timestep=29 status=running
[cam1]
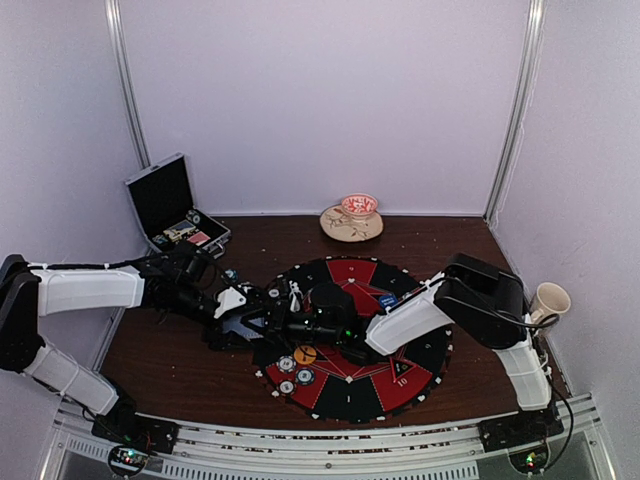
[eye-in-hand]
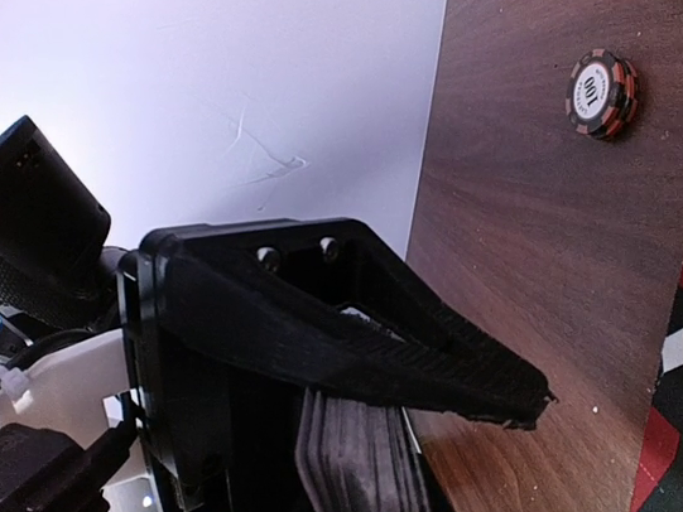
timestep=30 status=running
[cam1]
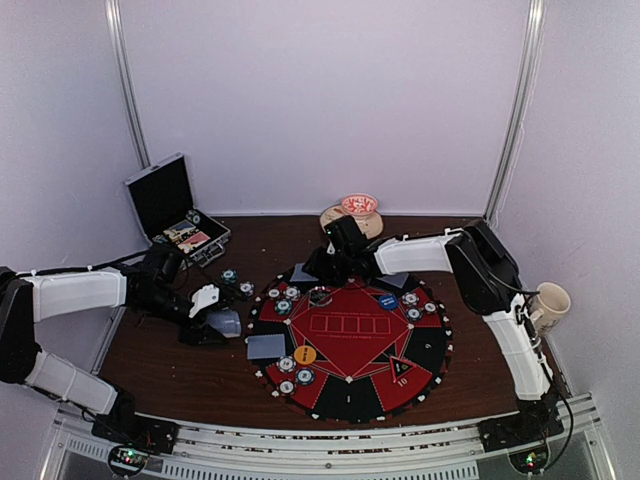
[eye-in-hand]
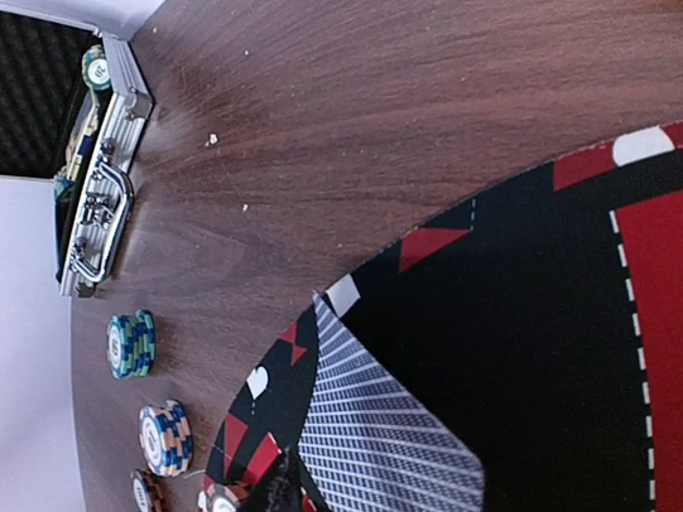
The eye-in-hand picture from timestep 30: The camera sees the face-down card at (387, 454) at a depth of one hundred two millimetres.
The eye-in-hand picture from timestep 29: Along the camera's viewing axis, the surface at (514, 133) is two hundred forty-seven millimetres out.
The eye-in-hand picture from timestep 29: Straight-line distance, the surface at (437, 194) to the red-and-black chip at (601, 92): two hundred forty-two millimetres.
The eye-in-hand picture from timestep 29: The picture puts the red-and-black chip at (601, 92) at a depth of one hundred forty-nine millimetres.
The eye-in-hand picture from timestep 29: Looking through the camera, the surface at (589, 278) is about one hundred sixty-eight millimetres away.
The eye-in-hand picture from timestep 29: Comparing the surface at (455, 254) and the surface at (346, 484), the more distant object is the surface at (455, 254).
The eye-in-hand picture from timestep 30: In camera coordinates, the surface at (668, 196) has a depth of seventy-one millimetres.
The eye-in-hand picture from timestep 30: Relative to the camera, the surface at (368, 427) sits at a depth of one hundred nine millimetres.
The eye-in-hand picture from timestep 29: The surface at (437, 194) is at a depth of three hundred ninety millimetres.
